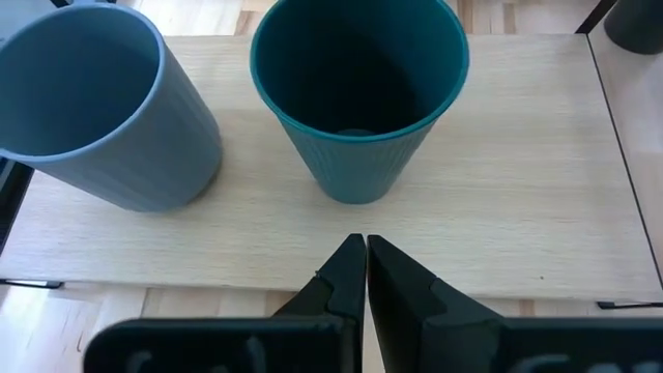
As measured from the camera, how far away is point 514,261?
201mm

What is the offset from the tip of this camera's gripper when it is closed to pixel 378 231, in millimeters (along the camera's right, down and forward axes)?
(18, 7, 102)

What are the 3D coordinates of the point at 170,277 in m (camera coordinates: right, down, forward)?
(-0.101, 0.054, 0.206)

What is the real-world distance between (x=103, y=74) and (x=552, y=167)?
0.284 m

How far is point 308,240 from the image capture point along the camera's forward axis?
210 millimetres

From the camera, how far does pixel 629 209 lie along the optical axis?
8.19 inches

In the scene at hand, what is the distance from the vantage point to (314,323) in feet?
0.114

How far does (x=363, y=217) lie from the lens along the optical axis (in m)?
0.215

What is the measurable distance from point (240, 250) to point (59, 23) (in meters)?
0.150

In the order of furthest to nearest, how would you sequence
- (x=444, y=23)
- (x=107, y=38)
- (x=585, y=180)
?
(x=585, y=180) > (x=107, y=38) > (x=444, y=23)

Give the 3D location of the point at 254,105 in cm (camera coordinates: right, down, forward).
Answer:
(-5.9, -6.3, 24.8)

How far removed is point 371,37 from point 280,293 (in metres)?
0.176

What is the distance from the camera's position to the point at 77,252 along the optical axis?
214mm

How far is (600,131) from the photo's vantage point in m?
0.228

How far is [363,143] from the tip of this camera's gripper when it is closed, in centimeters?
3.5

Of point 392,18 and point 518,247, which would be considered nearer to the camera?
point 392,18

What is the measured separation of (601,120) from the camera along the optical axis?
0.231m

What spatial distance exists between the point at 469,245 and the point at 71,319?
11.09 inches

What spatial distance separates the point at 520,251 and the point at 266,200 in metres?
0.162

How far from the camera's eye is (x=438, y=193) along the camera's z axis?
21.8cm

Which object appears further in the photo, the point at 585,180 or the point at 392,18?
the point at 585,180

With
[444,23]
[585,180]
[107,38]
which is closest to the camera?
[444,23]

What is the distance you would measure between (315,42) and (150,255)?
6.42 inches

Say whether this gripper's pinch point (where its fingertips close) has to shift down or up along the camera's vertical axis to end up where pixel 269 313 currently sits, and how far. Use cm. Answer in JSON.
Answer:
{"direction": "down", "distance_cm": 6.7}

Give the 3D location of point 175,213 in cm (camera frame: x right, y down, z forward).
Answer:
(-10.5, 1.6, 22.0)

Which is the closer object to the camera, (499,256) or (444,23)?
(444,23)

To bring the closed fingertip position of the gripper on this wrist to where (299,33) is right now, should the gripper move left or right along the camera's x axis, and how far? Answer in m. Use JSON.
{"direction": "left", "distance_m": 0.026}
